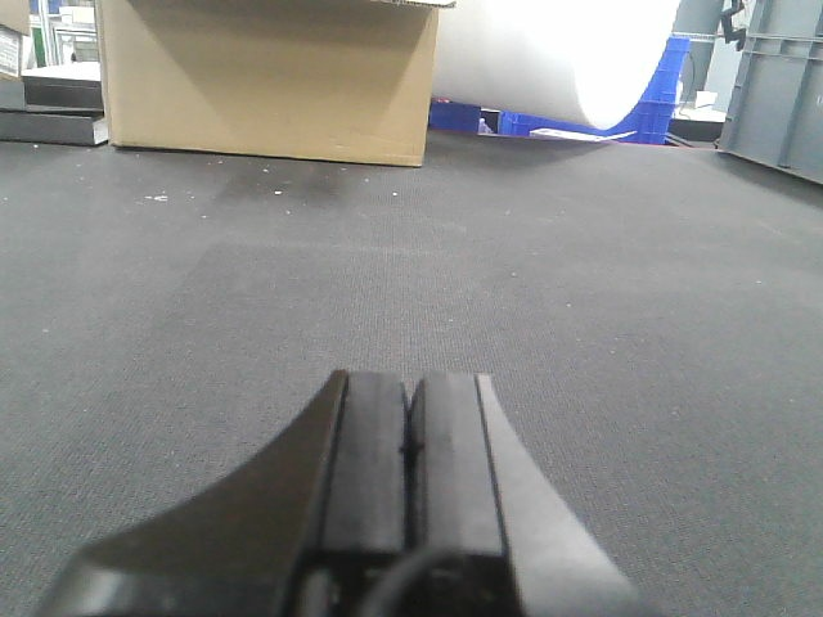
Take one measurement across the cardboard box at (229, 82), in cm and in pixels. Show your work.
Real size ≈ 43.7 cm
Edges: (104, 82), (430, 82)
Apparent size = 430 - 104 = 326 px
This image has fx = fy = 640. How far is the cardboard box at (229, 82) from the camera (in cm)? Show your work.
Distance = focal length · real size / apparent size = 640 · 43.7 / 326 = 85.8 cm
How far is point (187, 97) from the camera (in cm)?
87.2
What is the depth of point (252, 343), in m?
0.415
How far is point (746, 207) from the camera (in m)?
0.877
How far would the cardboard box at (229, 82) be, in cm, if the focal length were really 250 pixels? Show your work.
Distance = focal length · real size / apparent size = 250 · 43.7 / 326 = 33.5 cm
